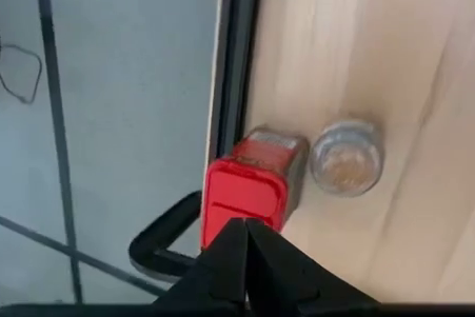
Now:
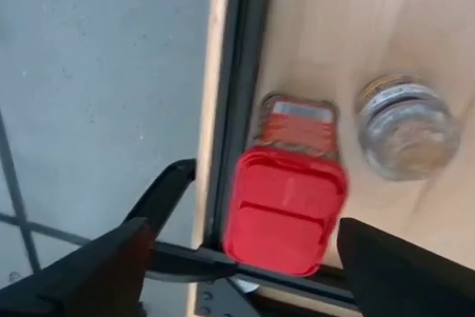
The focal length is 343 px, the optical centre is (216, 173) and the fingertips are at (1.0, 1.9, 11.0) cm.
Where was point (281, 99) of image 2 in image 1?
[262, 131]
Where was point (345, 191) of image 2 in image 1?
[286, 196]
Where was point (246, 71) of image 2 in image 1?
[234, 102]
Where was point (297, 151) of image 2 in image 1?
[251, 163]
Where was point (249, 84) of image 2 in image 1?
[236, 114]
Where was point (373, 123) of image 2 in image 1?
[317, 147]
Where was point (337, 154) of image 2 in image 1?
[283, 168]
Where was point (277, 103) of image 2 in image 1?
[256, 133]
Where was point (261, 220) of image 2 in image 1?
[222, 216]
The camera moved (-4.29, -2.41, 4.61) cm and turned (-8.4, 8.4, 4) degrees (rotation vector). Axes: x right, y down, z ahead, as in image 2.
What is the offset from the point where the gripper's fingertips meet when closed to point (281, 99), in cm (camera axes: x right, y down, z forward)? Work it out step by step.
Same point in image 1: (262, 131)
Lens distortion: small
With the camera's turn undone = (262, 131) rotated by (8.4, -8.4, -4) degrees = (207, 78)
Disparity in x = 207 − 281 = -74 px
Pixels from centre = 207 − 216 = -9 px
Depth = (focal length × move right − pixels from centre × move ahead) / disparity = (343 × (-4.29) − (-9) × 4.61) / (-74) = (-1471.47 − (-41.49)) / (-74) = -1429.98 / (-74) = 19.3 cm
Right of the camera = (x − centre x) × depth / focal length = (281 − 216) × 19.3 / 343 = 3.7 cm
Down from the camera = (y − centre y) × depth / focal length = (99 − 173) × 19.3 / 343 = -4.2 cm
From the fingertips = (right, down, depth) − fingertips = (3.7, -4.2, 19.3) − (1.0, 1.9, 11.0) = (2.7, -6.1, 8.3) cm
Between the fingers? no
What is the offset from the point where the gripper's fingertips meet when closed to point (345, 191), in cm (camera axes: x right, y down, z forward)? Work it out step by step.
Same point in image 1: (286, 196)
Lens distortion: small
With the camera's turn undone = (286, 196) rotated by (8.4, -8.4, -4) degrees = (234, 142)
Disparity in x = 234 − 345 = -111 px
Pixels from centre = 234 − 216 = 18 px
Depth = (focal length × move right − pixels from centre × move ahead) / disparity = (343 × (-4.29) − 18 × 4.61) / (-111) = (-1471.47 − 82.98) / (-111) = -1554.45 / (-111) = 14.0 cm
Right of the camera = (x − centre x) × depth / focal length = (345 − 216) × 14.0 / 343 = 5.3 cm
Down from the camera = (y − centre y) × depth / focal length = (191 − 173) × 14.0 / 343 = 0.7 cm
From the fingertips = (right, down, depth) − fingertips = (5.3, 0.7, 14.0) − (1.0, 1.9, 11.0) = (4.3, -1.2, 3.0) cm
Between the fingers? no
